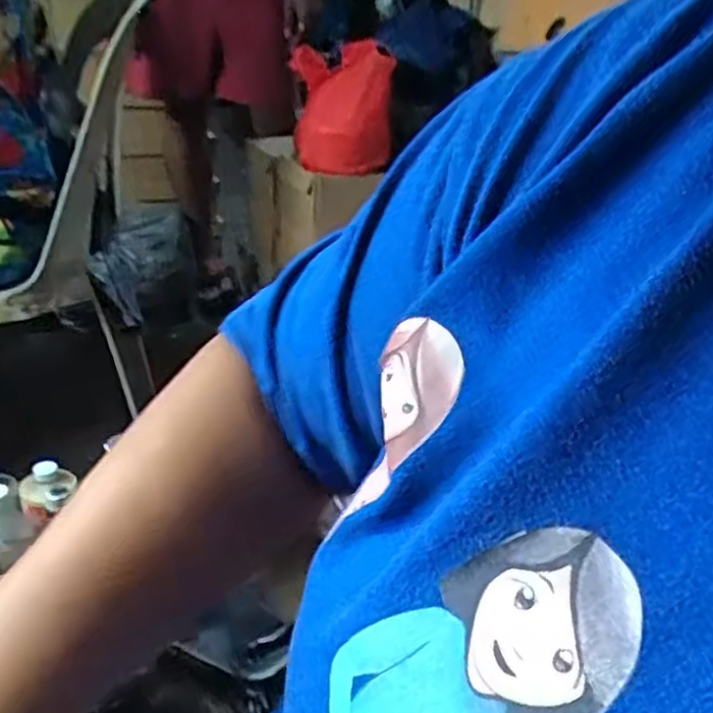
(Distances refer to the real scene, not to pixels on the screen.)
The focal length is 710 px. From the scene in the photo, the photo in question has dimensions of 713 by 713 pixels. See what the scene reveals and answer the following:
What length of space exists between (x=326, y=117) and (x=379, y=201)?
863 millimetres

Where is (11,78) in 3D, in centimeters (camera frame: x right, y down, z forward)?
(-44.4, -35.8, 92.0)

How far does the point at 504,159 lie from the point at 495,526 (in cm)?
10.7

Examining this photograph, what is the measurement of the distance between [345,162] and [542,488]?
3.195 feet

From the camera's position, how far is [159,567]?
276 mm

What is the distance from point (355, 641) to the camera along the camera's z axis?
0.182 meters

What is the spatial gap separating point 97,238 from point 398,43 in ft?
1.691

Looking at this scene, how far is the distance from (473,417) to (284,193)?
3.518ft

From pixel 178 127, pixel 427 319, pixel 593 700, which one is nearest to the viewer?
pixel 593 700

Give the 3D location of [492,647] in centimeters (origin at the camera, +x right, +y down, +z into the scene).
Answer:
(3.1, 6.6, 16.3)

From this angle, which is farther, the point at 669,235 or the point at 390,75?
the point at 390,75

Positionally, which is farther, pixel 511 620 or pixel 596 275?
pixel 596 275

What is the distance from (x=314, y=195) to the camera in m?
1.090

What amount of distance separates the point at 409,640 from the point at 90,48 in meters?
1.202

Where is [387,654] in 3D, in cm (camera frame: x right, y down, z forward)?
(0.8, 7.3, 17.5)

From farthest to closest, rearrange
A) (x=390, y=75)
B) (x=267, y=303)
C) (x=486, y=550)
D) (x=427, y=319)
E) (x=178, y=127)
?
1. (x=178, y=127)
2. (x=390, y=75)
3. (x=267, y=303)
4. (x=427, y=319)
5. (x=486, y=550)

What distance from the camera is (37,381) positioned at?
169.3cm

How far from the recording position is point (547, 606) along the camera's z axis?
161 millimetres

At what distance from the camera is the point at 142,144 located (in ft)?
5.558

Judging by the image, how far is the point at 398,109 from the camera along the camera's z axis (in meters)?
1.077

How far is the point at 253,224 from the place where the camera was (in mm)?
1327

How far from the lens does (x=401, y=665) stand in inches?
6.75

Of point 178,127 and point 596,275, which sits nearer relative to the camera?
point 596,275
